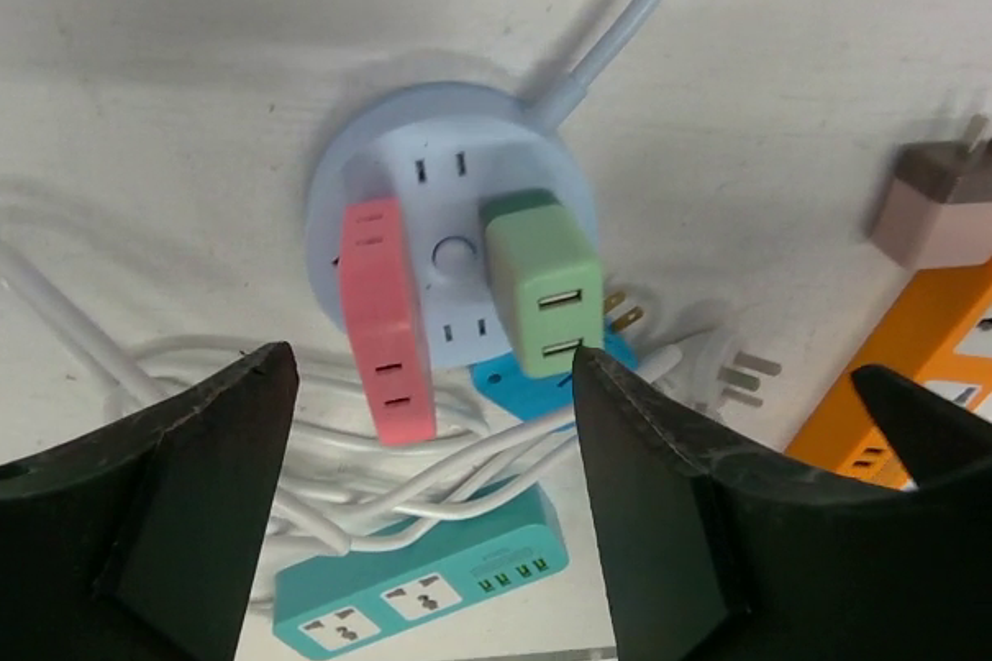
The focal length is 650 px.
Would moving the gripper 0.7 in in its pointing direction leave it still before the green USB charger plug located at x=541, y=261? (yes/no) yes
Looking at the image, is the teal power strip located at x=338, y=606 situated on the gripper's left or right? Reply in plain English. Hmm, left.
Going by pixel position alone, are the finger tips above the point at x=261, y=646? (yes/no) Yes.
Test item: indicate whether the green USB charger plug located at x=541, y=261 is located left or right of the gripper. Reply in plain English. That's right.
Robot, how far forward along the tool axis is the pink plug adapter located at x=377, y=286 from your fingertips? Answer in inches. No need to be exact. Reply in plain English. Around 1 in forward.
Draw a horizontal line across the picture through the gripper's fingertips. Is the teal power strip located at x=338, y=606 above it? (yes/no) No.
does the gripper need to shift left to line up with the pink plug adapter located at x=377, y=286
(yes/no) yes
